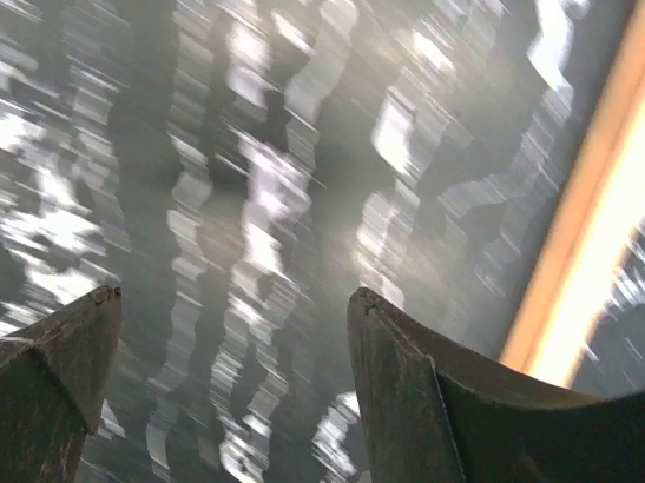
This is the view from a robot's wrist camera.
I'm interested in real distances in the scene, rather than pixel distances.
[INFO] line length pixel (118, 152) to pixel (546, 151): 193 mm
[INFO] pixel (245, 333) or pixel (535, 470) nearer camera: Pixel (535, 470)
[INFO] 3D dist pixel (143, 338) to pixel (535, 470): 231 mm
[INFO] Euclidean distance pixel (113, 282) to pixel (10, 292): 56 mm
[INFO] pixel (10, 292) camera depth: 243 mm
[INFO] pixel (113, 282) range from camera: 245 mm
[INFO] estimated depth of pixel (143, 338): 255 mm
